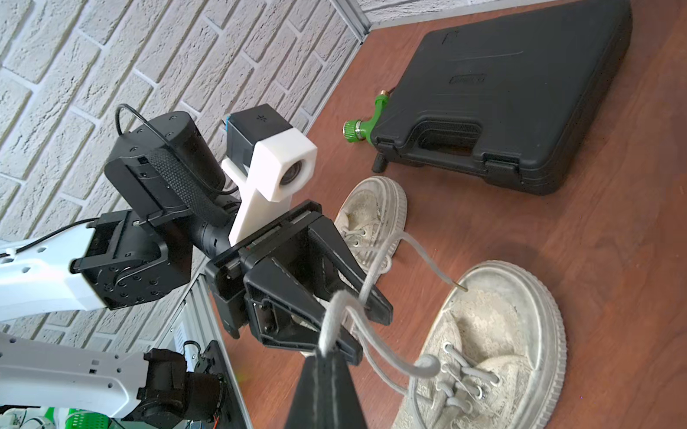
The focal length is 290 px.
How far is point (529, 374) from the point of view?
0.763 ft

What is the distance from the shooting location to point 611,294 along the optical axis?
0.25m

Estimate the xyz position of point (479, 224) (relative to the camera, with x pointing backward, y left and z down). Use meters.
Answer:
(-0.339, -0.151, 0.010)

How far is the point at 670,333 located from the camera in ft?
0.74

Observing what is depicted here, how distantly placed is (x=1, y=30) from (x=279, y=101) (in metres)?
0.47

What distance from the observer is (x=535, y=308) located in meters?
0.24

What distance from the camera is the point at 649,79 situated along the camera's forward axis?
0.960 feet

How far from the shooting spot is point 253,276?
18.8 centimetres

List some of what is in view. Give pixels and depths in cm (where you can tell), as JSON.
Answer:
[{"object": "black plastic case", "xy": [509, 88], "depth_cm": 31.6}, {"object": "green hose fitting", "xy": [363, 125]}]

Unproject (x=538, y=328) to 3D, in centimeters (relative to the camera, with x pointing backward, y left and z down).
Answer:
(-23.8, -15.0, 8.2)

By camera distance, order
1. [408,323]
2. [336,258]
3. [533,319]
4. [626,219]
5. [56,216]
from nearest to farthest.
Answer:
[336,258], [533,319], [626,219], [408,323], [56,216]

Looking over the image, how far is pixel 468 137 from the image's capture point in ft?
1.17

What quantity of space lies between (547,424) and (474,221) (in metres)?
0.18

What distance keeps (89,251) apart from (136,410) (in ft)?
0.90

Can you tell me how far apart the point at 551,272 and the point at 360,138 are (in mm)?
346

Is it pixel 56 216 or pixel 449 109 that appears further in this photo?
pixel 56 216

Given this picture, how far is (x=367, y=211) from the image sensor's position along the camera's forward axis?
1.309ft
